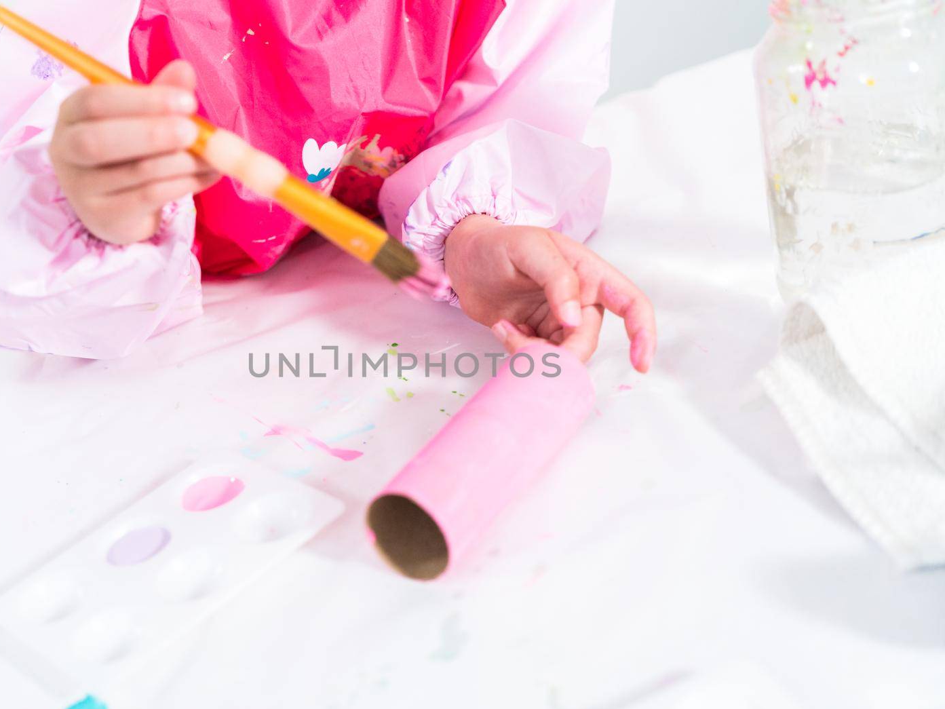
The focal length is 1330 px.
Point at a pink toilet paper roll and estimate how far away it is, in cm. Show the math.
Position in the image: (481, 461)
Endpoints: (387, 559), (576, 361)
Size in the image = sqrt((576 - 387)^2 + (559 - 361)^2) = 274 px
Real size: about 10.5 cm
Depth = focal length * real size / size in the image = 1330 * 10.5 / 274 = 51.0 cm
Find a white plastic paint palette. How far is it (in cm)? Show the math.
Position in the image: (158, 566)
Endpoints: (22, 642), (311, 488)
Size in the image = sqrt((311 - 22)^2 + (642 - 488)^2) = 327 px
Real size: about 12.7 cm
Depth = focal length * real size / size in the image = 1330 * 12.7 / 327 = 51.7 cm
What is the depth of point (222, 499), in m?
0.56
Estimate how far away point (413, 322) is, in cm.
68.0
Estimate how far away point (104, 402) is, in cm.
64.0
